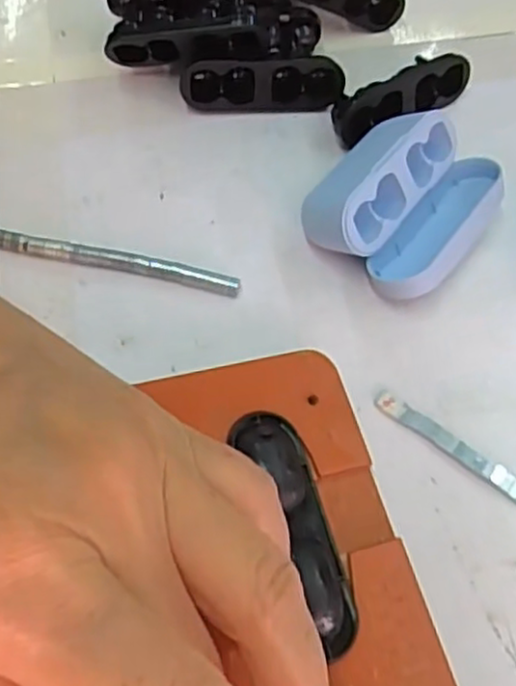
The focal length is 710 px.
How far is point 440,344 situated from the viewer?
23.2 cm

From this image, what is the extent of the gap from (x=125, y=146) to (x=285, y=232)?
2.85 inches

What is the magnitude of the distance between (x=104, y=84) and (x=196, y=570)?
20.9cm

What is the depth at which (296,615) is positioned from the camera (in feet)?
0.464

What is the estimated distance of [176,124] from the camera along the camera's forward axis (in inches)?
10.66

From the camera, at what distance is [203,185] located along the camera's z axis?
0.258 m

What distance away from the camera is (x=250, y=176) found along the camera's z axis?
26.1 cm

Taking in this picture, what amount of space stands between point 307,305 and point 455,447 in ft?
0.207

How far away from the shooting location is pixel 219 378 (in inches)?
8.34

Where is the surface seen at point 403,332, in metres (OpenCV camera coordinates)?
(0.047, -0.004, 0.233)

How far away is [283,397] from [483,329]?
0.074 metres

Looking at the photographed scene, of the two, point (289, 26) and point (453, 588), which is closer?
point (453, 588)

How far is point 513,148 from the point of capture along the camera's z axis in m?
0.270

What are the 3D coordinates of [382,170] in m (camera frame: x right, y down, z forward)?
(0.041, -0.057, 0.227)

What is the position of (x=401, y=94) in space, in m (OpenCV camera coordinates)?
(0.055, -0.094, 0.261)

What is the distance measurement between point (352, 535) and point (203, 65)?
0.560 feet

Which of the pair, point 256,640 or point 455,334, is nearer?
point 256,640

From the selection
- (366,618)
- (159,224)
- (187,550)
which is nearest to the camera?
(187,550)

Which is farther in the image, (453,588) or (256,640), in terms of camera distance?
(453,588)

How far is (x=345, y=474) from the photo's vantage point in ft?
0.677

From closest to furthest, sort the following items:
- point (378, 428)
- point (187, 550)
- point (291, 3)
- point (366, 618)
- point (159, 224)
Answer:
point (187, 550) < point (366, 618) < point (378, 428) < point (159, 224) < point (291, 3)

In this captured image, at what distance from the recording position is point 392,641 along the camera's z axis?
188 millimetres

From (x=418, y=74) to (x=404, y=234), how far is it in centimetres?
7.0
